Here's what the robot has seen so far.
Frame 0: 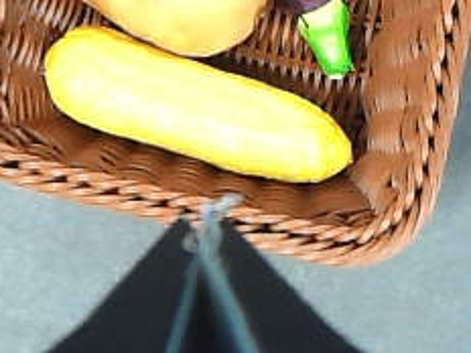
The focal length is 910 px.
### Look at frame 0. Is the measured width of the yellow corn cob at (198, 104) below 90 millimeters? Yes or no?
Yes

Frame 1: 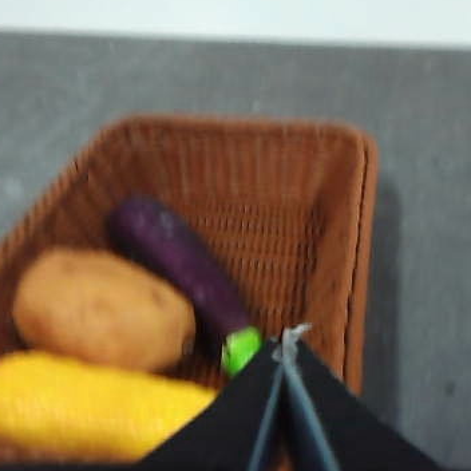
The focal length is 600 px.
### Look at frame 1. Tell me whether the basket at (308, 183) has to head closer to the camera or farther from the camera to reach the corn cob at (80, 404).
Closer

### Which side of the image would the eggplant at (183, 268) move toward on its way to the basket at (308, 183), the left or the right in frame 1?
Right

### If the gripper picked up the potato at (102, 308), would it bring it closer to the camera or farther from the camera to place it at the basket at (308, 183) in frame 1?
Farther

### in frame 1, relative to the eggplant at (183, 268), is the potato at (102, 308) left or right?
Left

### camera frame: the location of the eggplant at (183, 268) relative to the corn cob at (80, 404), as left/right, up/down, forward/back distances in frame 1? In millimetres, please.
Right: 29 millimeters, then up: 52 millimeters, then forward: 71 millimeters

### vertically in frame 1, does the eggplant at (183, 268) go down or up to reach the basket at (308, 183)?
Up

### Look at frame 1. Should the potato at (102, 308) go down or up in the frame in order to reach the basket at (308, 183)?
Up

